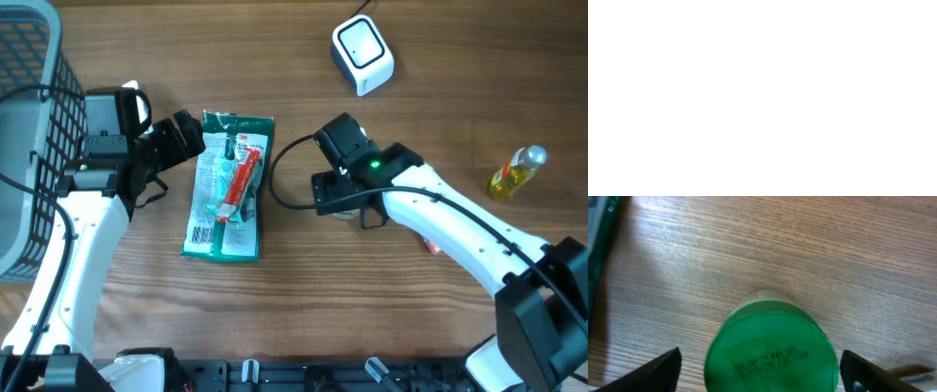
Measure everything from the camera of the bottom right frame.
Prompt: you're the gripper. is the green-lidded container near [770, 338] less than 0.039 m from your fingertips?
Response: yep

